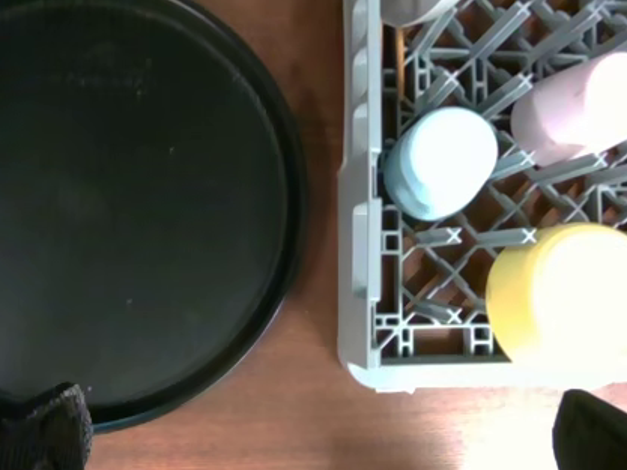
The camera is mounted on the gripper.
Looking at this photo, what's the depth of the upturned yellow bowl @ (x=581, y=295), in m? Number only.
0.311
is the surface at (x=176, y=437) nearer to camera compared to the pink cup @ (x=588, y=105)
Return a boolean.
false
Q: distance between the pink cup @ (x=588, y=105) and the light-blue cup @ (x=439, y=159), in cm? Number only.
11.0
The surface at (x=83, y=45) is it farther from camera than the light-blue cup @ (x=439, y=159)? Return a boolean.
true
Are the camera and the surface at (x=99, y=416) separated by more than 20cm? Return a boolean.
true
